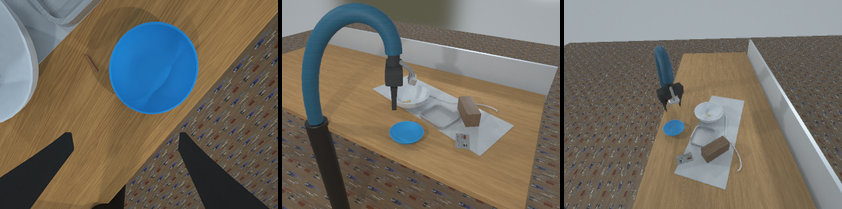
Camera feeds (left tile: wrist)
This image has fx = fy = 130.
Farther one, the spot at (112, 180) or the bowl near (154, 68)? The spot at (112, 180)
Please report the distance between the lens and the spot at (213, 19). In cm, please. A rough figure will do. 20cm
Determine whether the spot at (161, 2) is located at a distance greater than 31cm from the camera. No
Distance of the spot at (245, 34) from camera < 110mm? No
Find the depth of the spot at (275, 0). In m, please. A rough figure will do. 0.19m
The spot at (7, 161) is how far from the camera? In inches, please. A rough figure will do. 11in
